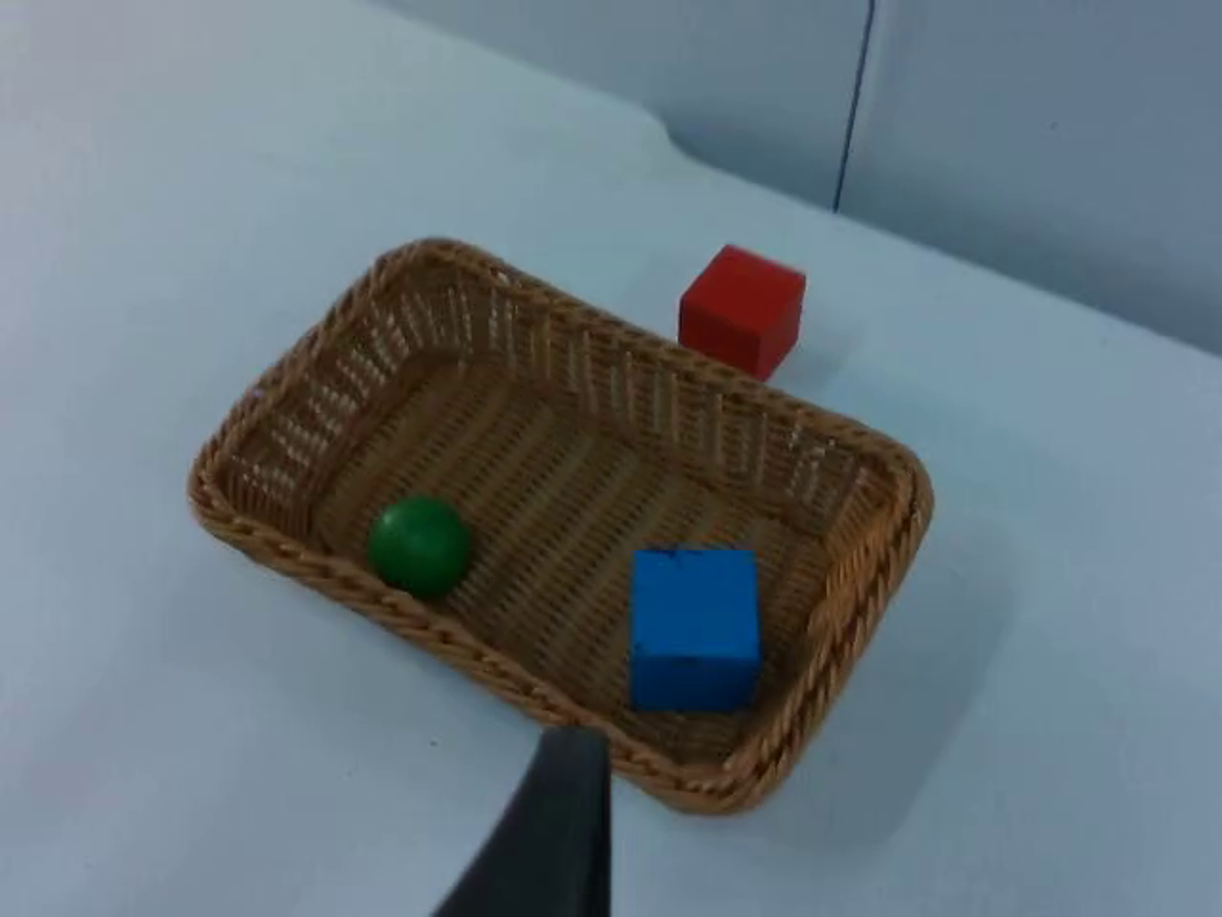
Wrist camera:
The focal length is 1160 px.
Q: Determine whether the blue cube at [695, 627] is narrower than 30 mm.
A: No.
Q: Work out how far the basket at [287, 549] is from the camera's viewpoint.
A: 488 mm.
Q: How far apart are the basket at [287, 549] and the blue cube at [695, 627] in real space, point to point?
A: 174 mm.
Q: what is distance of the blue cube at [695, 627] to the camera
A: 457 mm.
